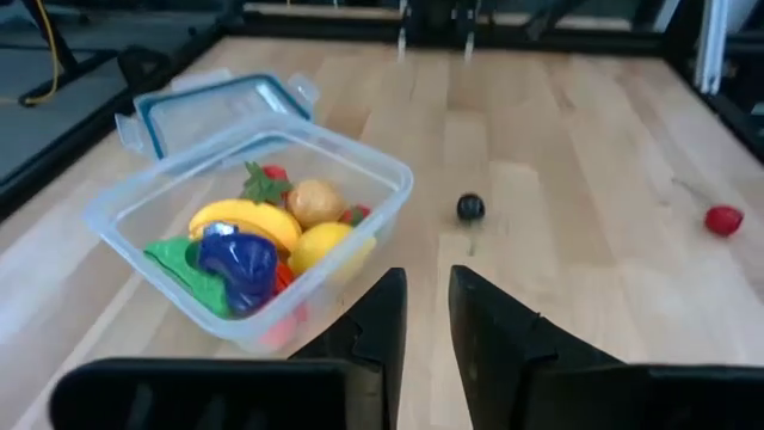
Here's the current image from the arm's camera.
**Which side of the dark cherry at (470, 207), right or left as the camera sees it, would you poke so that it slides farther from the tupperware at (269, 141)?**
left

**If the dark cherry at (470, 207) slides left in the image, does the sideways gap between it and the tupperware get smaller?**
yes

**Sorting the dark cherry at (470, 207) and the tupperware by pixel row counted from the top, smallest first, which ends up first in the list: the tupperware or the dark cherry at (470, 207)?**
the tupperware

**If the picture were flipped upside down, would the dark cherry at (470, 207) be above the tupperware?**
yes

